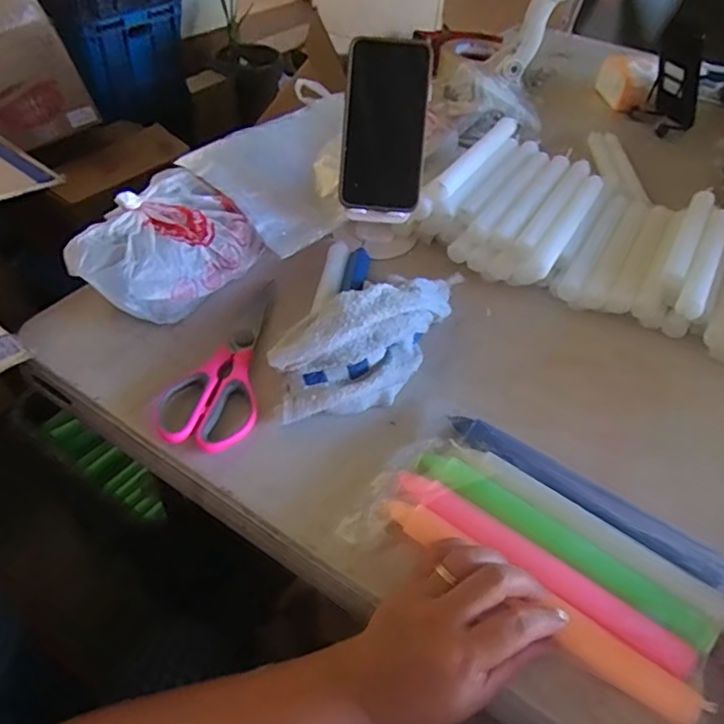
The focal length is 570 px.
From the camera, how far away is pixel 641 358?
0.532 meters

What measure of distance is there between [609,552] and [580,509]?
32mm

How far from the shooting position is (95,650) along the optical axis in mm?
869

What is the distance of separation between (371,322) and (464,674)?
26.6cm

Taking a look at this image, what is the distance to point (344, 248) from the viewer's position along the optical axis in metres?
0.610

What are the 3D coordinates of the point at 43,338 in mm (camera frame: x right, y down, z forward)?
(-284, -21, 509)

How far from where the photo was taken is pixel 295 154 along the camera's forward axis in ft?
2.167

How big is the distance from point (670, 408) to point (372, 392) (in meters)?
0.255

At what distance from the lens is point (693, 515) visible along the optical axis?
41.5 centimetres

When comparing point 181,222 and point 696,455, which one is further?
point 181,222

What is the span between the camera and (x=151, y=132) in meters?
1.676

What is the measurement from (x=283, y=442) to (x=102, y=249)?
0.231m

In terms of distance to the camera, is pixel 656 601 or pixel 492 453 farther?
pixel 492 453

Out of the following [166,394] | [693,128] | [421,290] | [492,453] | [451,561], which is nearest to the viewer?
[451,561]

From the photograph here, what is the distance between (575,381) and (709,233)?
239 mm

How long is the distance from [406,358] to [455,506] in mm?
139

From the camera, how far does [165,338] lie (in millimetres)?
532

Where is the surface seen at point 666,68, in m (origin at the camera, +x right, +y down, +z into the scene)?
(0.484, -0.466, 0.910)

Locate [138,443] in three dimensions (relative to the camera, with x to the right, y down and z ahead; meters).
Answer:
(-0.179, 0.065, 0.460)

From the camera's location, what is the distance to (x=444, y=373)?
520mm

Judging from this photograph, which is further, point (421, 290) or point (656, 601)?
point (421, 290)

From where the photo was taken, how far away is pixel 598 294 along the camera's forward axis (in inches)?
21.91

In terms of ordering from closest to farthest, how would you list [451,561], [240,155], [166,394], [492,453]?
[451,561]
[492,453]
[166,394]
[240,155]
